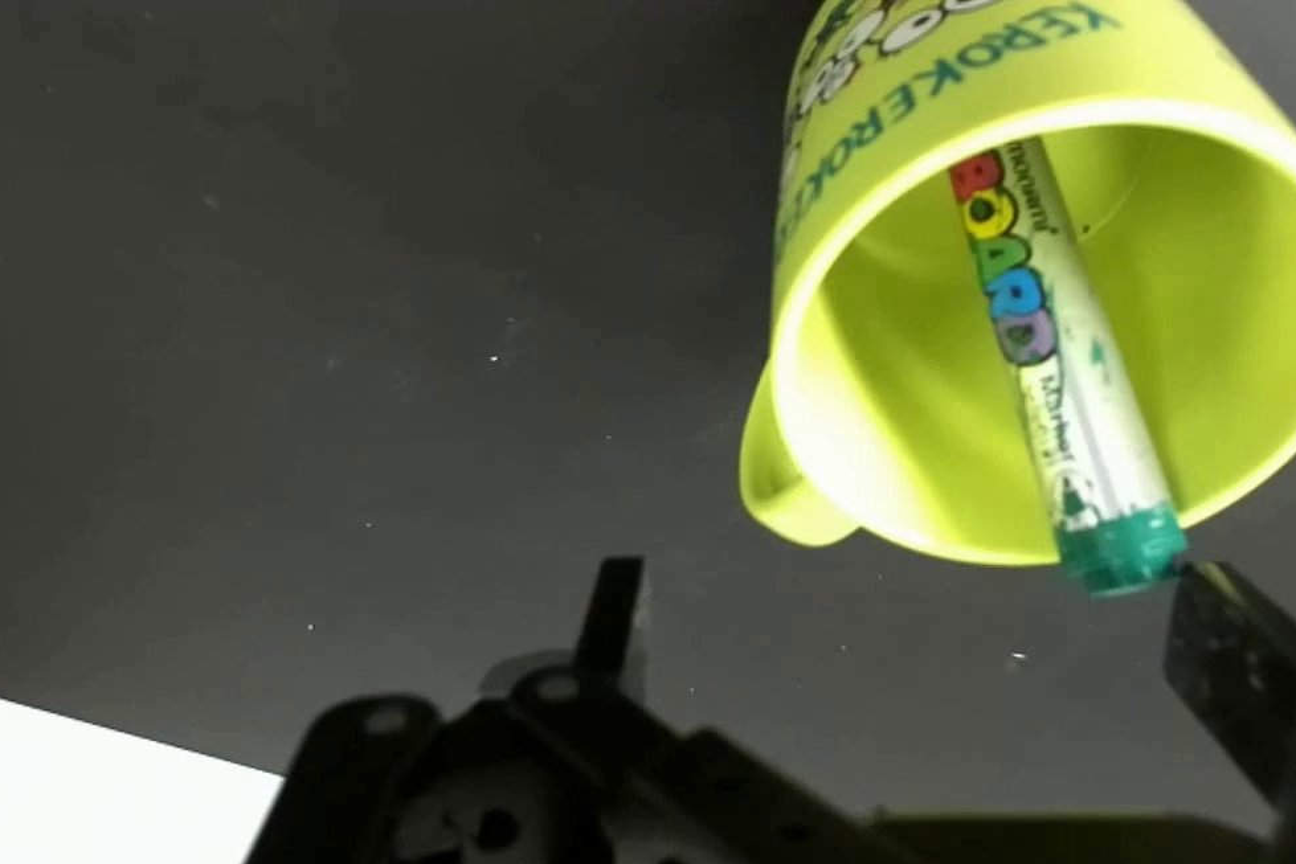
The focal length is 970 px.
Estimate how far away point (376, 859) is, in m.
0.087
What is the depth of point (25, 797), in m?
0.766
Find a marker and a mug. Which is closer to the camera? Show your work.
Marker: pixel (1119, 533), depth ~ 15.1 cm
Mug: pixel (1160, 94), depth ~ 11.7 cm
Depths: 11.7 < 15.1
Answer: mug
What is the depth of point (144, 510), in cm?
32.6
